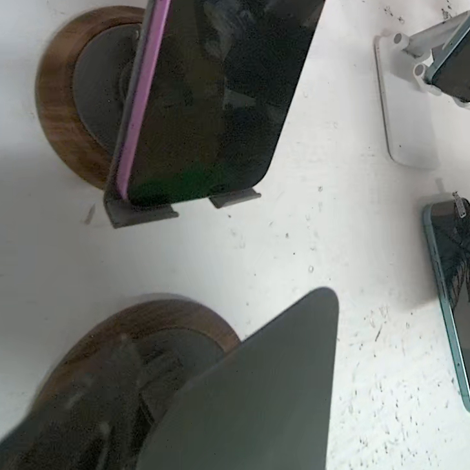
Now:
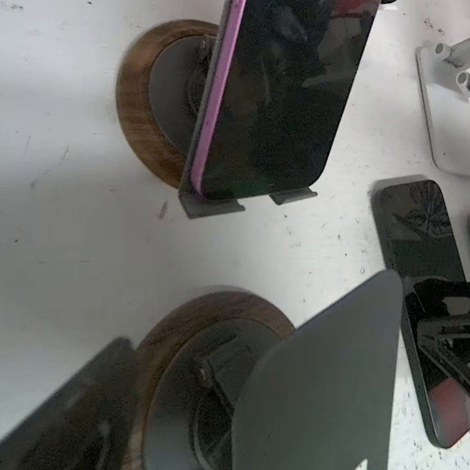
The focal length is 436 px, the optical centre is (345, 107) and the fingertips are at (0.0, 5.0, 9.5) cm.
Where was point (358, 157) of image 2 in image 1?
[310, 152]
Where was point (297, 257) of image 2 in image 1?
[241, 258]
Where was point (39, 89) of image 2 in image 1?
out of view
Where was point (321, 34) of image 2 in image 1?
[261, 28]
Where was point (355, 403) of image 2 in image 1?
[293, 420]
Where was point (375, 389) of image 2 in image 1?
[312, 406]
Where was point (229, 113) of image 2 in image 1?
[159, 114]
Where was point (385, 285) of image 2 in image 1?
[322, 303]
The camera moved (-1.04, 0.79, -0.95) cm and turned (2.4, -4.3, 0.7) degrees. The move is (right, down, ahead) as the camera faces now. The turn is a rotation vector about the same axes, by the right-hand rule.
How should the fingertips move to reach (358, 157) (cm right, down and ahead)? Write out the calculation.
In image 1: (310, 152)
Lens distortion: small
Corrected for the turn = (310, 152) rotated by (-2.4, 4.3, -0.7) degrees = (343, 171)
Disparity in x = 343 - 358 = -15 px
Pixels from centre = 343 - 345 = -2 px
Depth = (focal length * move right - pixels from centre * move ahead) / disparity = (436 * (-1.04) - (-2) * (-0.95)) / (-15) = (-453.44 - 1.9) / (-15) = -455.34 / (-15) = 30.4 cm
Right of the camera ≈ 0.9 cm
Down from the camera ≈ 3.3 cm
Offset = (right, down, depth) - fingertips = (0.9, 3.3, 30.4) - (0.0, 5.0, 9.5) = (0.9, -1.7, 20.9) cm
If I closed now, would that point be between the fingertips? no
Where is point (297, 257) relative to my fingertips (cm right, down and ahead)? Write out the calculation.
In image 1: (241, 258)
Lens distortion: small
Corrected for the turn = (241, 258) rotated by (-2.4, 4.3, -0.7) degrees = (276, 277)
Disparity in x = 276 - 297 = -21 px
Pixels from centre = 276 - 345 = -69 px
Depth = (focal length * move right - pixels from centre * move ahead) / disparity = (436 * (-1.04) - (-69) * (-0.95)) / (-21) = (-453.44 - 65.55) / (-21) = -518.99 / (-21) = 24.7 cm
Right of the camera ≈ -2.7 cm
Down from the camera ≈ 8.0 cm
Offset = (right, down, depth) - fingertips = (-2.7, 8.0, 24.7) - (0.0, 5.0, 9.5) = (-2.7, 3.0, 15.2) cm
If I closed now, would that point be between the fingertips? no
